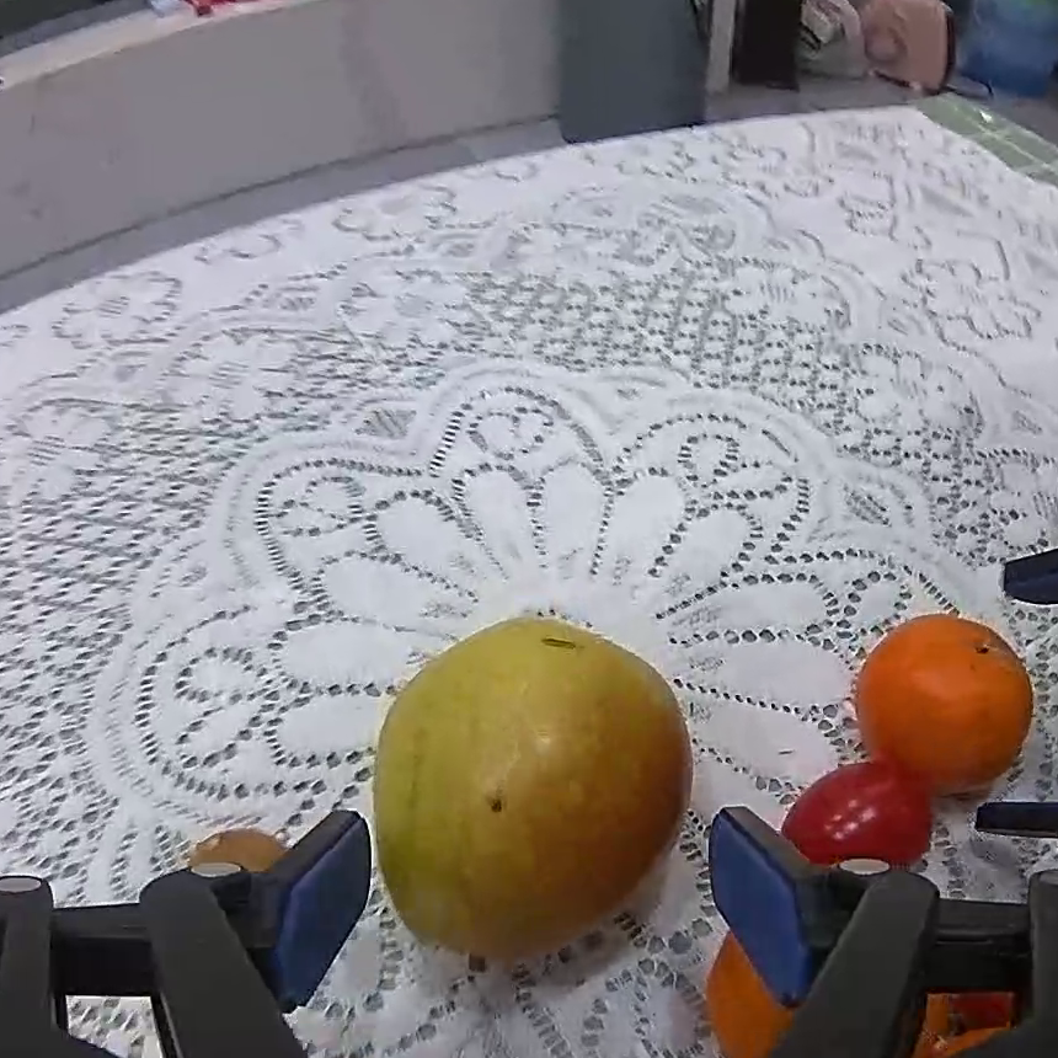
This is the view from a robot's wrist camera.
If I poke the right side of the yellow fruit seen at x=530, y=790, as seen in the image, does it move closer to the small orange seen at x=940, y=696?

no

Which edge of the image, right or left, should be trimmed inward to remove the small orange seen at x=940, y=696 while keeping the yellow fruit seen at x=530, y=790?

right

